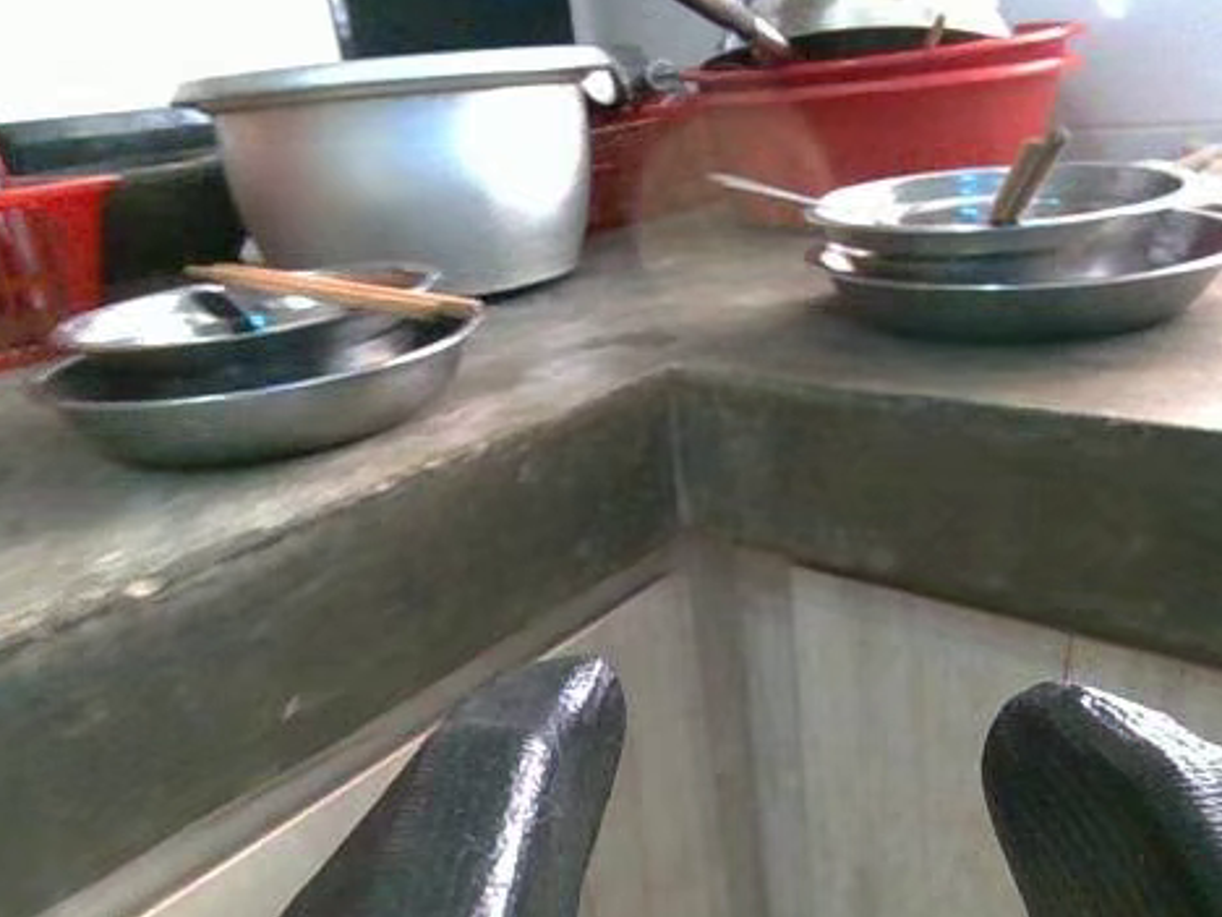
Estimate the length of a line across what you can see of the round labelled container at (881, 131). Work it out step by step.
True span ≈ 22.5 cm
Endpoints: (713, 150), (1050, 114)
Apparent span = √((1050 - 713)² + (150 - 114)²) = 339 px
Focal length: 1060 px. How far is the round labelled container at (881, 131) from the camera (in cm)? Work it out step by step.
Depth = focal length · true span / apparent span = 1060 · 22.5 / 339 = 70.4 cm
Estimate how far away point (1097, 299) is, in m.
0.396
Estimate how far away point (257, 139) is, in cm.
53.6
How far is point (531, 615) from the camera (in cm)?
40.6
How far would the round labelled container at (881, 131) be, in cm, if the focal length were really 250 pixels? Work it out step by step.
Depth = focal length · true span / apparent span = 250 · 22.5 / 339 = 16.6 cm
